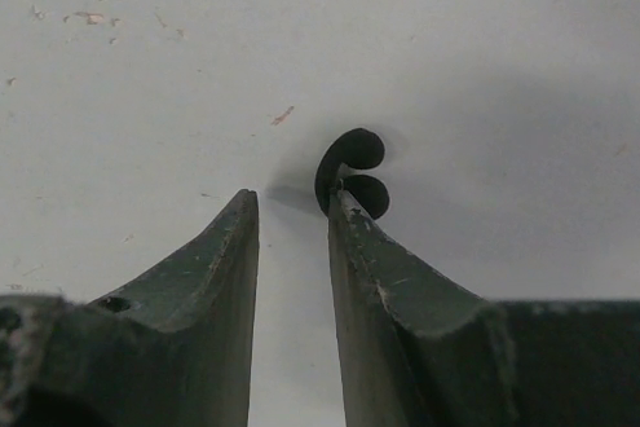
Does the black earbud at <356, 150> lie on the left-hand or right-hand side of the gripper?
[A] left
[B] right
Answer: B
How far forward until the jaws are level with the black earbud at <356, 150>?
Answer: 0.7 in.
